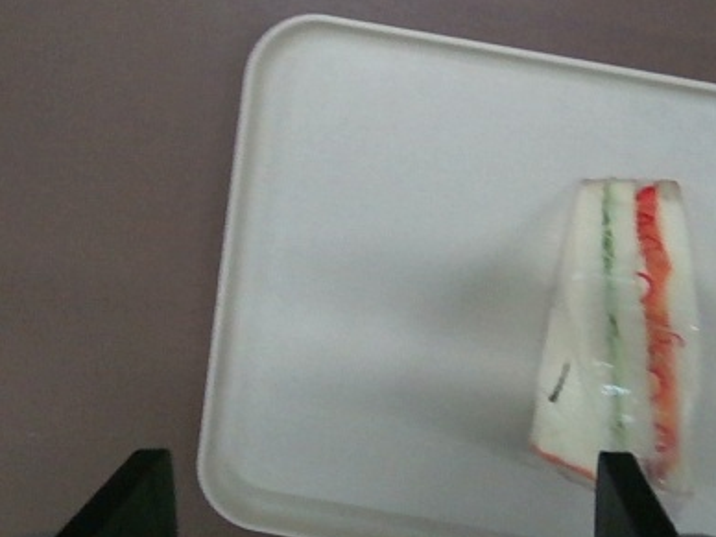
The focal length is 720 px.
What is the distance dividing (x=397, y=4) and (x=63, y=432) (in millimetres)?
287

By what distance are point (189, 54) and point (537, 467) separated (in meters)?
0.274

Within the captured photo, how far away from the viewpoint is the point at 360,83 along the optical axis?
344 millimetres

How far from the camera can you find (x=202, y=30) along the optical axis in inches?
13.93

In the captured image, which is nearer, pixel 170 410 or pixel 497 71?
pixel 497 71

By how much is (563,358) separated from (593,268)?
4.8 centimetres

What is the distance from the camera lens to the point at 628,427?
33.3 centimetres

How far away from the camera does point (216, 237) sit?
37.5cm

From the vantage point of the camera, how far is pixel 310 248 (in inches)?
14.37

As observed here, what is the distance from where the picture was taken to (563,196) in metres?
0.339

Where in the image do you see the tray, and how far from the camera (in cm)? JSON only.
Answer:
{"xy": [349, 334], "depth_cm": 37.2}

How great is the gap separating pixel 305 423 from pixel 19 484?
6.52 inches

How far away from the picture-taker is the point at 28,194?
1.267ft

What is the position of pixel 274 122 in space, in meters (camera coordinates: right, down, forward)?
(-0.040, -0.072, 0.355)

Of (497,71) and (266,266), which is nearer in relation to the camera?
(497,71)

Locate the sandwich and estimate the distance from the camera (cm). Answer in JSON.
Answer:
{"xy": [624, 334], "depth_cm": 32.9}

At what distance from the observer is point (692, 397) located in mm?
341

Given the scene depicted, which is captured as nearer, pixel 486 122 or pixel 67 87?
pixel 486 122

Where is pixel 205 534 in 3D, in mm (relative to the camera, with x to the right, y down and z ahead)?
(-81, 145, 410)
